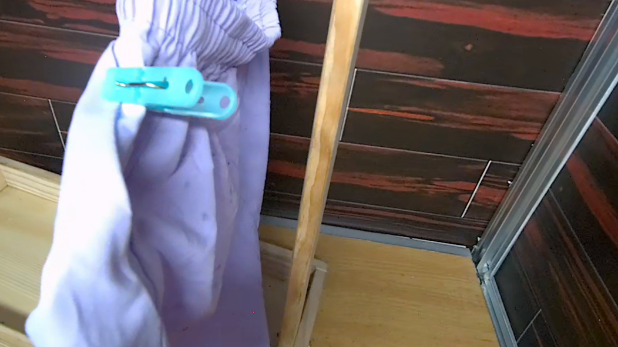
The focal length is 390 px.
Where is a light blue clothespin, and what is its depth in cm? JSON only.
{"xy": [169, 94], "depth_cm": 14.9}
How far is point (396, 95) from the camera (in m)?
0.531
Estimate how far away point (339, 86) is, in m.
0.249
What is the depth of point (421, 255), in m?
0.646
